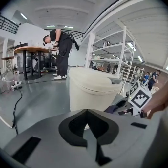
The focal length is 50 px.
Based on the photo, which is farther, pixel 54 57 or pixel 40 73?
pixel 54 57

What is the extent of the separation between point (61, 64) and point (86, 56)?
6.158 feet

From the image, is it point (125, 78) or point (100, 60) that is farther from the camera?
point (100, 60)

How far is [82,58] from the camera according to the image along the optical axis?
5.424m

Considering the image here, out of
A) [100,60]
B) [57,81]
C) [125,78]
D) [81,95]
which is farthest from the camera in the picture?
[100,60]

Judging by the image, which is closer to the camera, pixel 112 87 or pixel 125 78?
pixel 112 87

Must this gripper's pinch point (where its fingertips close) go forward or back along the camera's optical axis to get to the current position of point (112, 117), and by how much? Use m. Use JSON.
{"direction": "back", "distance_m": 0.047}

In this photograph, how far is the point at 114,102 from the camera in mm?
660

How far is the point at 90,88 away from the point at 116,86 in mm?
93

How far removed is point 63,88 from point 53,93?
200 mm

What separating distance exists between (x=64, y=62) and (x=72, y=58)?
4756 mm

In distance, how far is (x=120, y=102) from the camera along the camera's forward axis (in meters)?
0.214

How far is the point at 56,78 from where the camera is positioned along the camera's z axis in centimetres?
113.7

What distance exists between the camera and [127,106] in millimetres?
151

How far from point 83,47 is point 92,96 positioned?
20.961 feet

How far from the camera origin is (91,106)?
0.153 meters

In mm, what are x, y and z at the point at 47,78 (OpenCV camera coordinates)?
(-944, -133, 1117)

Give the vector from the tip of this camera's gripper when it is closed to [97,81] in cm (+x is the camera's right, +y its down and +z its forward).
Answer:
(2.2, -6.1, 1.4)

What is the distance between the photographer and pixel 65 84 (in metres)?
1.023

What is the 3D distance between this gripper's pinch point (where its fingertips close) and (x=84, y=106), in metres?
0.060

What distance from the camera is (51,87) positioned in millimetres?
788

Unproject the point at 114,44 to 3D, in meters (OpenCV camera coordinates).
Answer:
(1.233, -1.658, 1.507)

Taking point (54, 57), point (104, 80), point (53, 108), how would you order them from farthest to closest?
point (54, 57) → point (53, 108) → point (104, 80)

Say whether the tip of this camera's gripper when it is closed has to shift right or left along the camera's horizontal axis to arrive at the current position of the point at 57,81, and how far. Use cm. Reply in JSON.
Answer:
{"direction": "left", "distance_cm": 61.2}

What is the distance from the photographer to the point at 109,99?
16.2cm

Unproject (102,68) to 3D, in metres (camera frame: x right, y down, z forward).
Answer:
(0.855, -0.699, 2.107)

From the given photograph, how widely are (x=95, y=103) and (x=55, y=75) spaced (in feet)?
5.116
